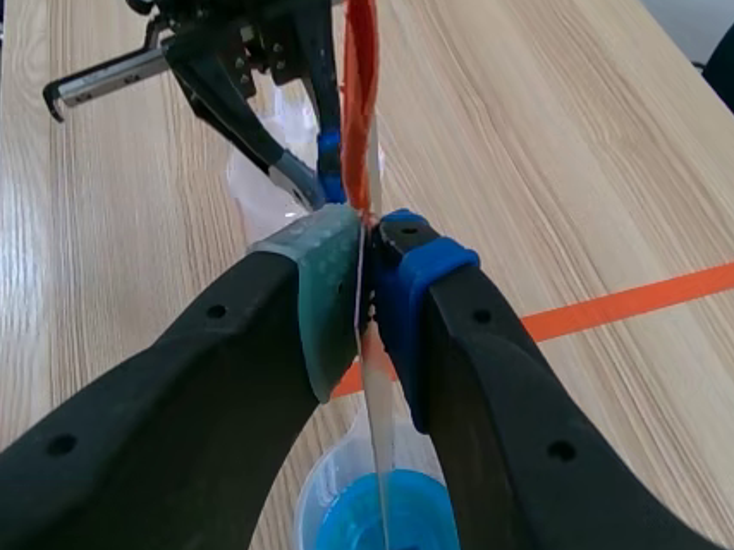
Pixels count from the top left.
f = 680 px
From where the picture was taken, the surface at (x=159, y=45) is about 27.1 cm away.
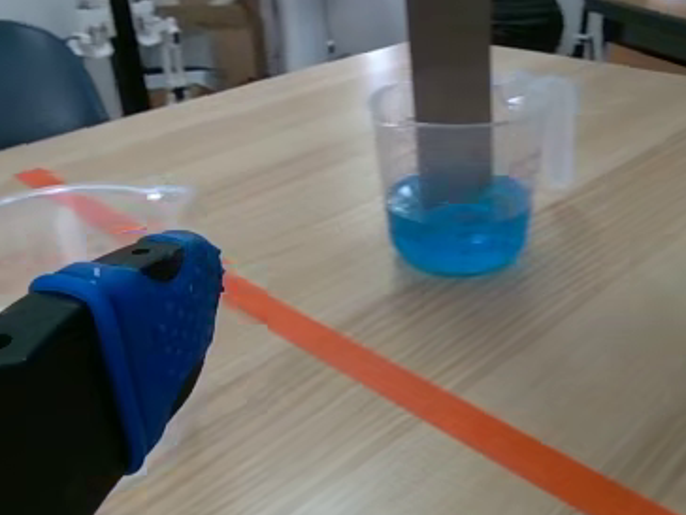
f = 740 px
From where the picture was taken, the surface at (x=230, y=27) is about 257.8 cm away.
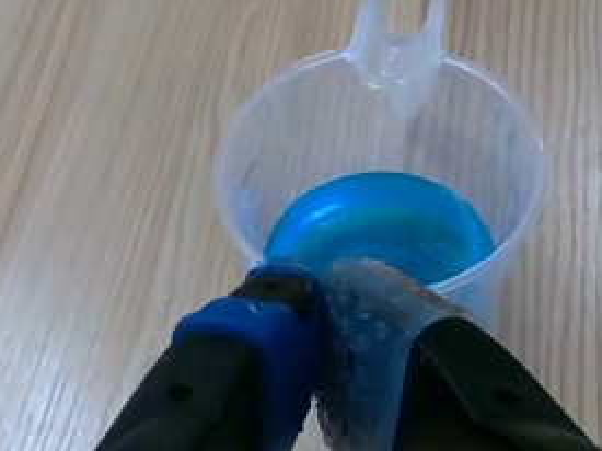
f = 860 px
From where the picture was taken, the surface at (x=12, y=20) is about 44.0 cm away.
